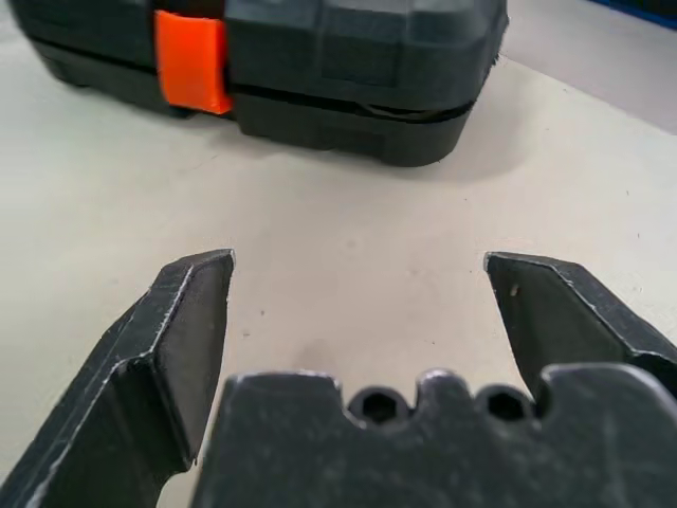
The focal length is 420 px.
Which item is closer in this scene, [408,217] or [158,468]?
[158,468]

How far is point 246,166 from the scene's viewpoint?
0.19m

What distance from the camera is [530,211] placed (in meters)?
0.18

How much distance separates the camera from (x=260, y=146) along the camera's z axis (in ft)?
0.66

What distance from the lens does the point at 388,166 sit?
7.73 inches

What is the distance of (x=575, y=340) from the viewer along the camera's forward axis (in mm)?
71

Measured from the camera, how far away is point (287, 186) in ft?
0.61

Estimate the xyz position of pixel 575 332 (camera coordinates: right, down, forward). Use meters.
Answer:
(0.041, 0.014, 0.071)

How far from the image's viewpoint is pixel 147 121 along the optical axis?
0.21 meters

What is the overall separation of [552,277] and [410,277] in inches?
3.18

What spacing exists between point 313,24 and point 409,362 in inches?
5.03

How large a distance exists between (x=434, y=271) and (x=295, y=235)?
5.6 cm

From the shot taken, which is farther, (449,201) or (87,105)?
(87,105)

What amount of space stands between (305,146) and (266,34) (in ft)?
0.18

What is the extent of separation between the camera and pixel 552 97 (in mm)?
236

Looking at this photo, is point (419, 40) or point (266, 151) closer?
point (419, 40)

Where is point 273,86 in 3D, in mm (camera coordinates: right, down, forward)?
(-26, -70, 176)

